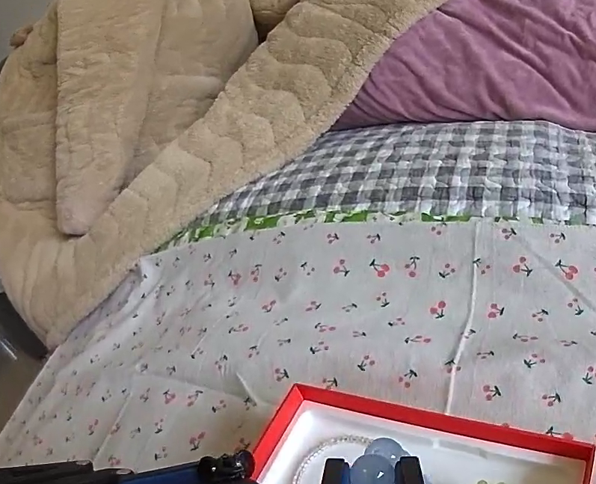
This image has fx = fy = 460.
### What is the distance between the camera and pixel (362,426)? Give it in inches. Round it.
10 in

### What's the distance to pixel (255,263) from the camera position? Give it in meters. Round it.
0.46 m

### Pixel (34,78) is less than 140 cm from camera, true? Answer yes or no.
Yes

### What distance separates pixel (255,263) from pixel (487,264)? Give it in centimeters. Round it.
22 cm

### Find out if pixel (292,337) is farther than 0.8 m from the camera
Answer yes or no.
No

